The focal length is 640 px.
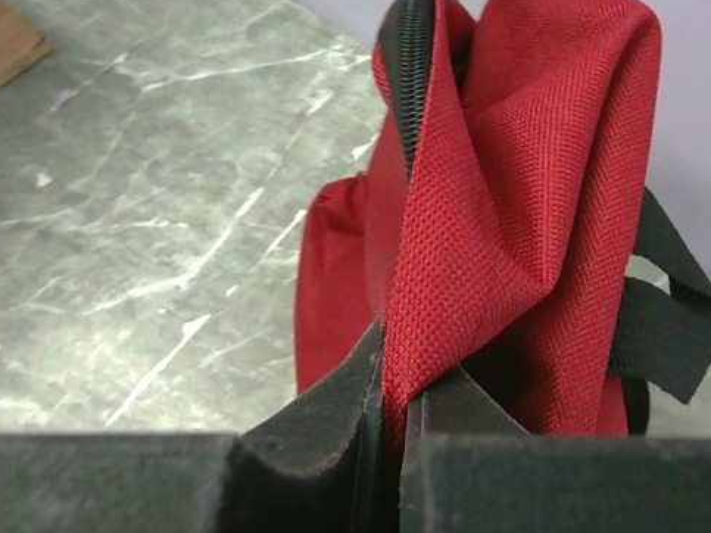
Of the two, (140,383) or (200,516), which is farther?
(140,383)

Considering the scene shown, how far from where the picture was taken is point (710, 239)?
1.534ft

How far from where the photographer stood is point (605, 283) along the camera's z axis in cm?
13.0

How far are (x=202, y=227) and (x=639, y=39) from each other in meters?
0.430

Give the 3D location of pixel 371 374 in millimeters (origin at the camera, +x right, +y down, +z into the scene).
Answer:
(3, 17, 105)

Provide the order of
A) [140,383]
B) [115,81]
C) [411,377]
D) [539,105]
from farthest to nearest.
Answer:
[115,81]
[140,383]
[539,105]
[411,377]

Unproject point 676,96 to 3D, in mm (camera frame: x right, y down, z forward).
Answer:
(211, -112, 395)

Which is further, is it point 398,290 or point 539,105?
point 539,105

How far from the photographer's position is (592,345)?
5.13 inches

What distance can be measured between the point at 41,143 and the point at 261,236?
0.657ft

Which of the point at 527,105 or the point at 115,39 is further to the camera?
the point at 115,39

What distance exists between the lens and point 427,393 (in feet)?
0.311

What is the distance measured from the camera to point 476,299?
10.6 cm

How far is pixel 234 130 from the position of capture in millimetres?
553

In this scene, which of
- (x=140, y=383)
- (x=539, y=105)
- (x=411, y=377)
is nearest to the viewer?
(x=411, y=377)

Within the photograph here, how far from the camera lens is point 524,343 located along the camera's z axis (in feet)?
0.438

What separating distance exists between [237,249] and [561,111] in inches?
16.18

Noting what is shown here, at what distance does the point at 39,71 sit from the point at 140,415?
318mm

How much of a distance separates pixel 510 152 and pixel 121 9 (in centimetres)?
57.5

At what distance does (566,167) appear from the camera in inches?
4.82

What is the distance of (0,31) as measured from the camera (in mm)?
579

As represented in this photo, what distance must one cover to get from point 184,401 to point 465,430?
0.420m

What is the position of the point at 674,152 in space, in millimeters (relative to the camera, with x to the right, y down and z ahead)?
(228, -81, 429)
